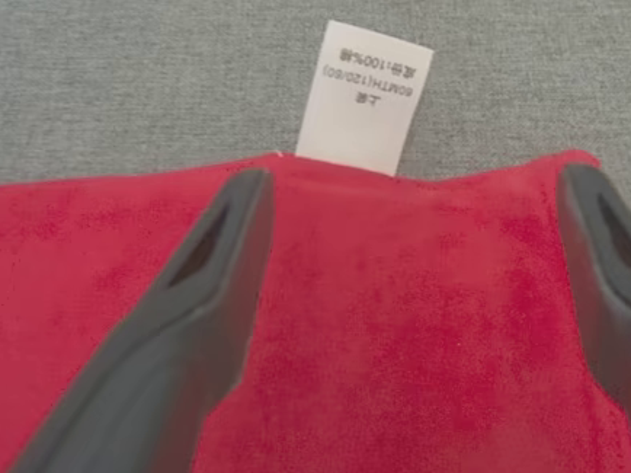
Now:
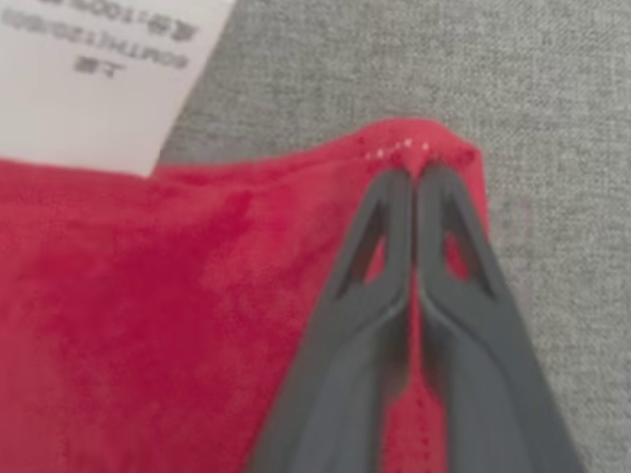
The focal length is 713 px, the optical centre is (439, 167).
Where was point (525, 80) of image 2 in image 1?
[594, 110]
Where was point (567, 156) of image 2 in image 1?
out of view
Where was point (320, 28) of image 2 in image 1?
[456, 94]
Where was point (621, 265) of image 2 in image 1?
out of view
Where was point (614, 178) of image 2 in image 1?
out of view
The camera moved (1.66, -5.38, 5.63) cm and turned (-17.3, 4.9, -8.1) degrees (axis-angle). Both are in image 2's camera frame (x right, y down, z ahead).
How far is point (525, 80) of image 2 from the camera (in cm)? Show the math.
Same point in image 1: (594, 110)
Lens distortion: small
Corrected for the turn = (594, 110) rotated by (17.3, -4.9, 8.1) degrees = (562, -96)
Parallax in y = -96 - 80 = -176 px
Pixels from centre = -96 - 167 = -263 px
Depth = (focal length · move down - pixels from centre · move ahead) / parallax = (713 · (-5.38) - (-263) · 5.63) / (-176) = (-3835.94 - (-1480.69)) / (-176) = -2355.25 / (-176) = 13.4 cm
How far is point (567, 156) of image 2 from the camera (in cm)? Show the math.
Same point in image 1: out of view, so can't triangulate
Depth by eye ≈ 13.2 cm
